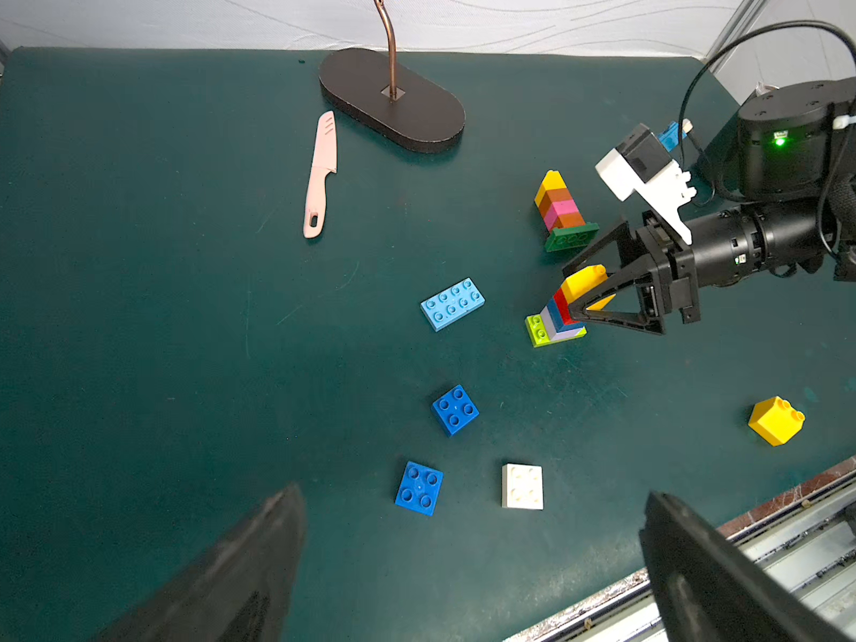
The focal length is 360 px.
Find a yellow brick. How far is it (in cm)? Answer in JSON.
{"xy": [777, 422], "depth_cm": 37.4}
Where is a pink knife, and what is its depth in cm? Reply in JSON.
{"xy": [325, 157], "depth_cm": 44.6}
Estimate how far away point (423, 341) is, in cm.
36.8
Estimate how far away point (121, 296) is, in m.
0.334
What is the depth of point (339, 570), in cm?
27.6
